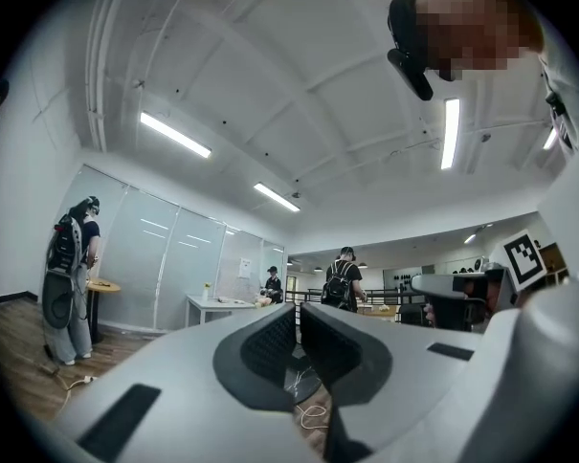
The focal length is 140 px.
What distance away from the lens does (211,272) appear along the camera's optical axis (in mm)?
2829

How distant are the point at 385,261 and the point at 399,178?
2.703 metres

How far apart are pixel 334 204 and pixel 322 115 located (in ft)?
8.183

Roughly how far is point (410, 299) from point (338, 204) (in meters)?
3.033

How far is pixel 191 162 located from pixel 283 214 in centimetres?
312.2

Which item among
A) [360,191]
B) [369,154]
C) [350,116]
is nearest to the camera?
[350,116]

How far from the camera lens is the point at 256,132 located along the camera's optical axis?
2480mm

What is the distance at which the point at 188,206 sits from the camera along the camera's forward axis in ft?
8.818

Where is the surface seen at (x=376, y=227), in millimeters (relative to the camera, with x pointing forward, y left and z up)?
(3118, -2080, 109)

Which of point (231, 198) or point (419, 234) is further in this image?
point (231, 198)

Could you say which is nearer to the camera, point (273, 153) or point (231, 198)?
point (273, 153)

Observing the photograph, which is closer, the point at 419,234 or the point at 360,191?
the point at 419,234

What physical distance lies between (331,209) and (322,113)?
8.520 feet

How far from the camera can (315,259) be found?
527.9 cm

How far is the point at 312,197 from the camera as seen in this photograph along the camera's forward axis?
433.1 cm

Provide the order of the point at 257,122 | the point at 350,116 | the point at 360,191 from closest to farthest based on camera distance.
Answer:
the point at 350,116
the point at 257,122
the point at 360,191

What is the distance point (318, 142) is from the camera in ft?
8.618

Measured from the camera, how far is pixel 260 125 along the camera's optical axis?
2.348 meters

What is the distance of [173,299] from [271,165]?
11.377 ft

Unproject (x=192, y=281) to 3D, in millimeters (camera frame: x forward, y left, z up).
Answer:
(2481, 1919, -987)

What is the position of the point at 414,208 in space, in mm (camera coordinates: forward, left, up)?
(2589, -2809, 541)

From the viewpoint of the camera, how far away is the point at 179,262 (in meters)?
2.371

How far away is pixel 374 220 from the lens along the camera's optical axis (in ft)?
10.479
